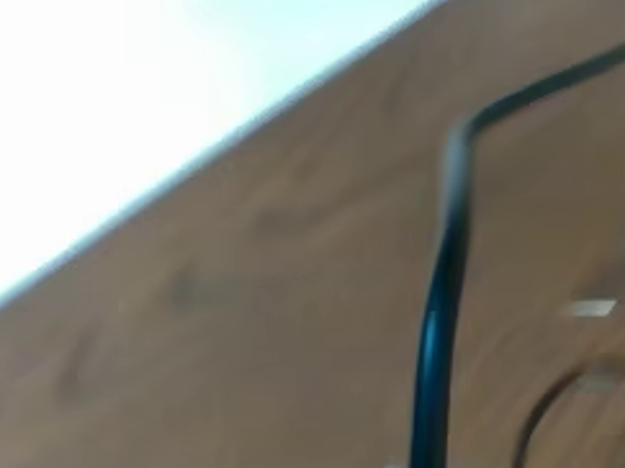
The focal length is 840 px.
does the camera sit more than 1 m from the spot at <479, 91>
No
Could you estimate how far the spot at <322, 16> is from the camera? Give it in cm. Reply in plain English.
Measured from the camera, the spot at <322, 16> is 57.2 cm away.
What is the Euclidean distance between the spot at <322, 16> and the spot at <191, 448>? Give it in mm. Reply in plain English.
The spot at <191, 448> lies at a distance from the spot at <322, 16> of about 294 mm.
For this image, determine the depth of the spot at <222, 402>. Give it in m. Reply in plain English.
The camera sees the spot at <222, 402> at a depth of 0.516 m.
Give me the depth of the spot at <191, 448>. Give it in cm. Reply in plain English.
The distance between the lens and the spot at <191, 448> is 50.8 cm.
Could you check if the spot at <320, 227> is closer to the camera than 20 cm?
No
